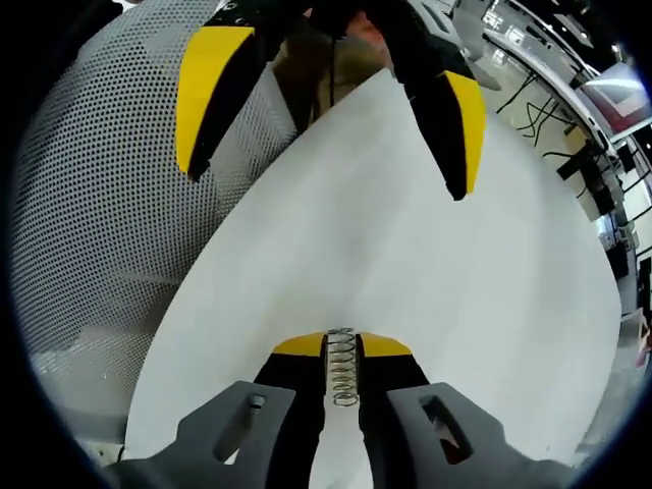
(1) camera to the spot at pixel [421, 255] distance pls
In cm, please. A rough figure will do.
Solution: around 15 cm
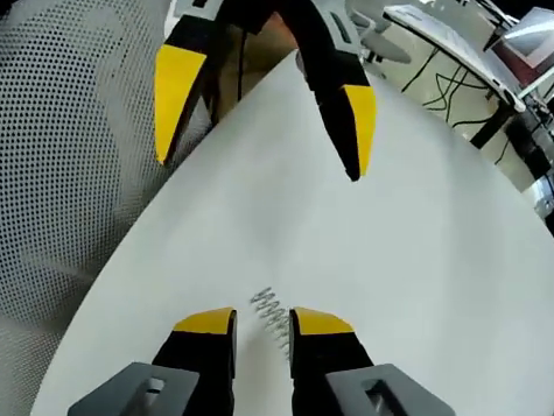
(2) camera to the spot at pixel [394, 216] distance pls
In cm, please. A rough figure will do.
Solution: around 22 cm
